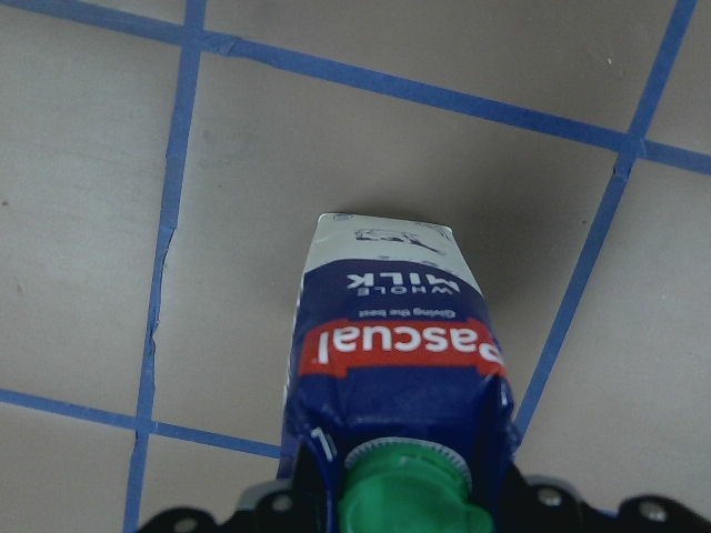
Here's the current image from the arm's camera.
Are the camera and the spot at [151, 404] separated by more than 400 mm? Reply YES or NO. -> NO
Could you estimate how far the spot at [443, 343] is from the camera (millimetres)? Digits only. -> 130
What's the camera depth reading for the spot at [317, 44] (millimetres)? Digits only. -> 261
